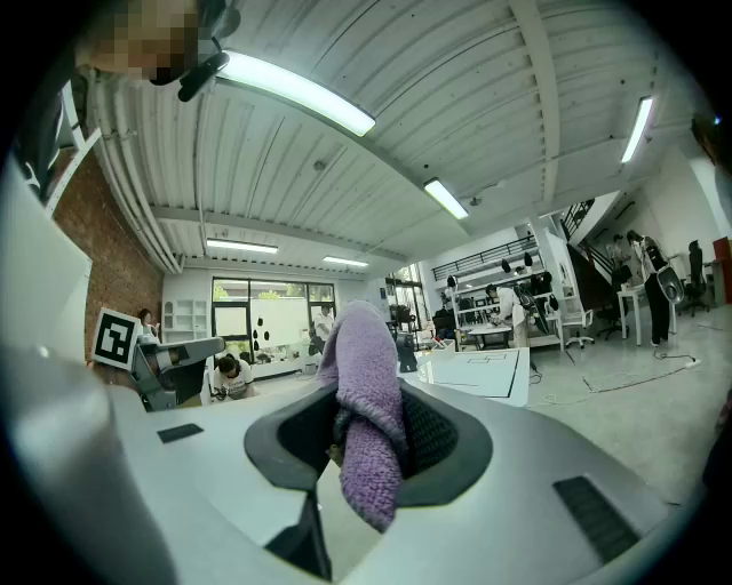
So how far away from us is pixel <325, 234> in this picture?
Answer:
3.313 metres
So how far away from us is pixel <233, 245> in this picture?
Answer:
2.333 metres
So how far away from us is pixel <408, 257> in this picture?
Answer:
4.872 metres
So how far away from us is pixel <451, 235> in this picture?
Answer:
3.920 metres
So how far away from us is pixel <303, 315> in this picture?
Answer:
4.910 metres
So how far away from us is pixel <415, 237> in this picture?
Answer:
3.881 metres
